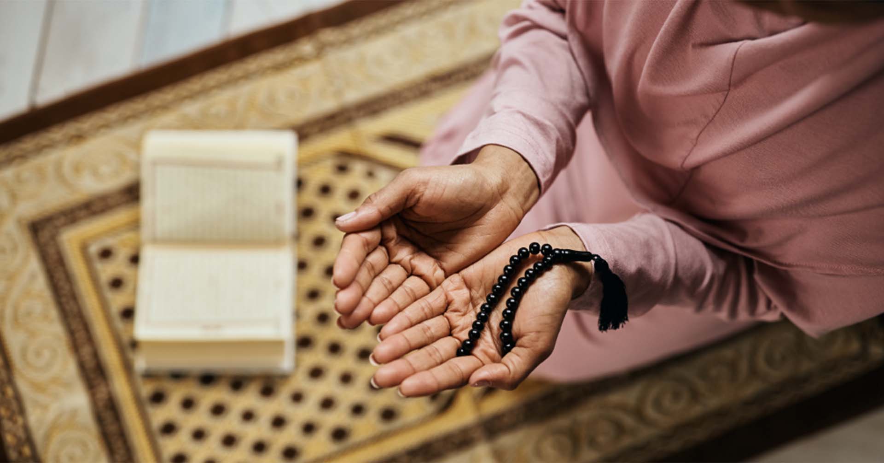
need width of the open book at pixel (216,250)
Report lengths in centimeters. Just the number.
16.9
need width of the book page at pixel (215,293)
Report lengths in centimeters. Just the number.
9.9
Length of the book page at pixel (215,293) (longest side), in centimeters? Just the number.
16.7
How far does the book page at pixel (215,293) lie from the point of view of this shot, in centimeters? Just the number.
105.1
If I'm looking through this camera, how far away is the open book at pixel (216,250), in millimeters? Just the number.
1069
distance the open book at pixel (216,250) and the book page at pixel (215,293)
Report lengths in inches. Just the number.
2.0
